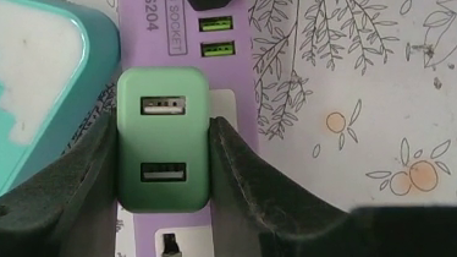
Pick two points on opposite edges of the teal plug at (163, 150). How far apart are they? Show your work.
Real span ≈ 3.9 cm
Edges: (162, 67), (164, 211)
Apparent span = √((164 − 162)² + (211 − 67)²) = 144 px
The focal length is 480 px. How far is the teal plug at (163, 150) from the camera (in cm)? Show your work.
Depth = focal length × real span ÷ apparent span = 480 × 3.9 ÷ 144 = 13.0 cm
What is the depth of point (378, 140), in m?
0.202
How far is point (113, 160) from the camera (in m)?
0.106
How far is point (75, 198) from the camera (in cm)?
8.3
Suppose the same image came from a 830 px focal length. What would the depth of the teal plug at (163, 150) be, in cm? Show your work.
Depth = focal length × real span ÷ apparent span = 830 × 3.9 ÷ 144 = 22.5 cm
